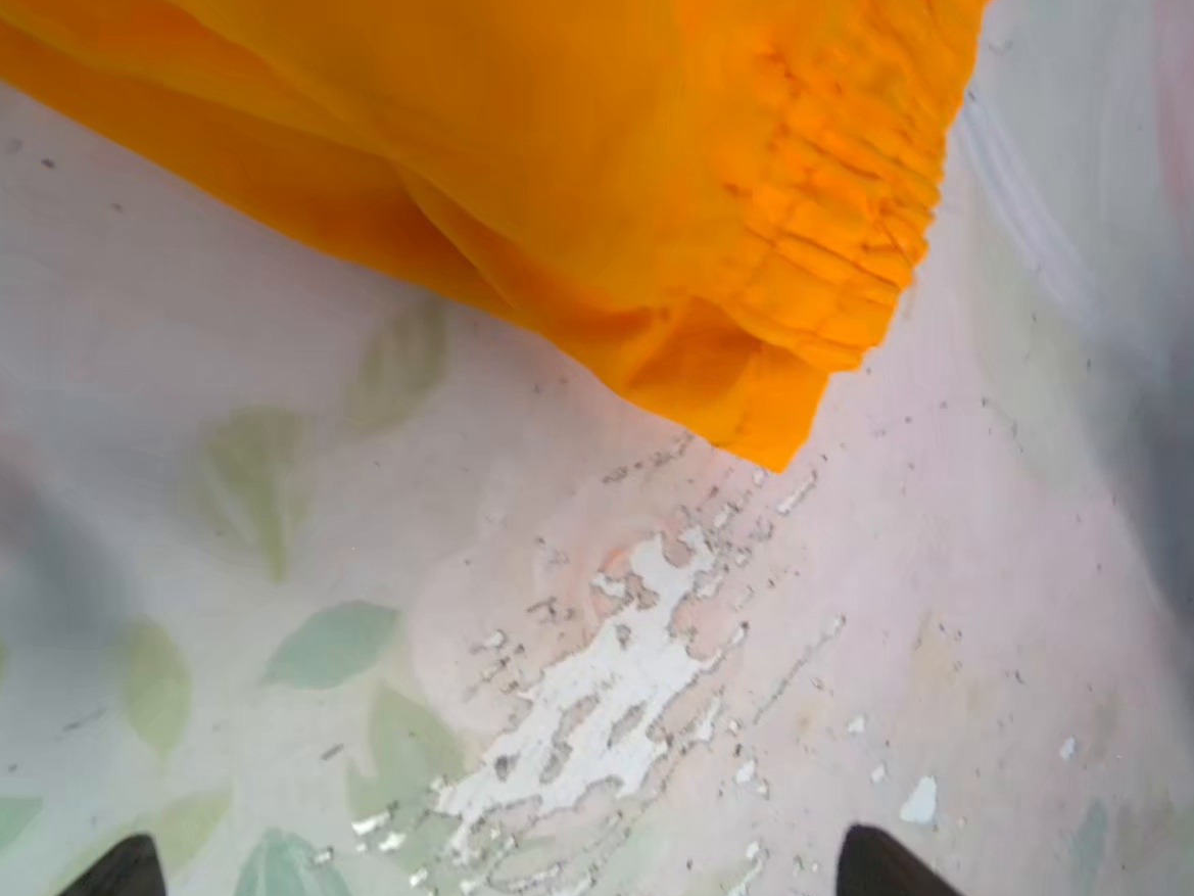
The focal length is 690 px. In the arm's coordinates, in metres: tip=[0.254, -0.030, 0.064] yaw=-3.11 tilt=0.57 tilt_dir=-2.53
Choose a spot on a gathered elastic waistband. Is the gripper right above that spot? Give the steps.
Gathered elastic waistband: at (847, 221)
Spot straight below the gripper: (362, 671)
Offset right in the picture ≈ 0.084 m
Offset up in the picture ≈ 0.084 m
Picture right, in the arm's axes = (cos(yaw), sin(yaw)) = (cos(-3.11), sin(-3.11)) = (-1.000, -0.032)
Picture up, in the arm's axes = (-sin(yaw), cos(yaw)) = (0.032, -1.000)
Move = offset right · picture right + offset up · picture up = 0.084 · (-1.000, -0.032) + 0.084 · (0.032, -1.000) = (-0.081, -0.087) m
Goal = tip + move = (0.254, -0.030) + (-0.081, -0.087) = (0.173, -0.117) m
Length of the move = √((-0.081)² + (-0.087)²) = 0.119 m
Lined up (within 0.02 m)? 0.119 ≥ 0.02, so no
